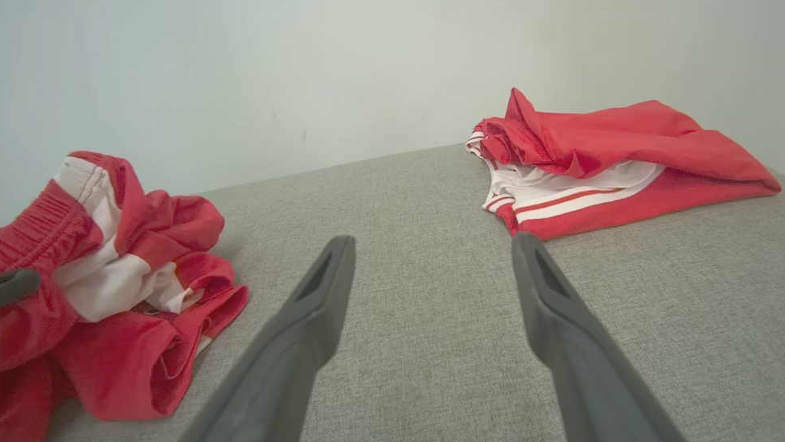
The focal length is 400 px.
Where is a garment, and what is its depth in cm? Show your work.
Pixel: (98, 339)
Edge pixels: (30, 205), (110, 418)
Size in the image = sqrt((110 - 30)^2 + (418 - 205)^2) = 228 px
Actual size ≈ 11.1 cm
Depth = focal length * actual size / size in the image = 400 * 11.1 / 228 = 19.5 cm
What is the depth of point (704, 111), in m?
0.67
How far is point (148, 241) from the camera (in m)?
0.23
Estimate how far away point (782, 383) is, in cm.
18.0
